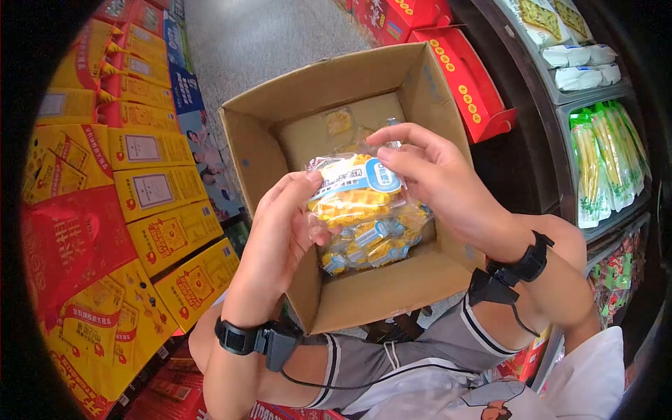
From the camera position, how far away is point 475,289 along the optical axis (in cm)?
19.3

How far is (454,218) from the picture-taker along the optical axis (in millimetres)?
166

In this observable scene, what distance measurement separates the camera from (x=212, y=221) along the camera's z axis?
49.8 cm

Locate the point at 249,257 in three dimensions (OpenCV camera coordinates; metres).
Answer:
(-0.088, 0.035, 0.175)

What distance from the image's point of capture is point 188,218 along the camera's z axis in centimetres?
40.1

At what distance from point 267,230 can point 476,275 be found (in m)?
0.217

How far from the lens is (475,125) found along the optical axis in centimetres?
37.1

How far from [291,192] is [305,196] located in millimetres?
15

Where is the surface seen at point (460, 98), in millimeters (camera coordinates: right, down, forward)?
(237, -256, 360)

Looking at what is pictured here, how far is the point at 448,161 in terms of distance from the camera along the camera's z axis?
174mm

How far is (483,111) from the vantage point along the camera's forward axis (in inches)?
14.06

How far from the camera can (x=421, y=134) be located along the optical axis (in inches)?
7.52

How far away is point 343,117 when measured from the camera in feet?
1.991

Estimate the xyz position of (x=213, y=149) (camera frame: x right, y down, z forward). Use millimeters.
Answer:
(-483, -246, 624)
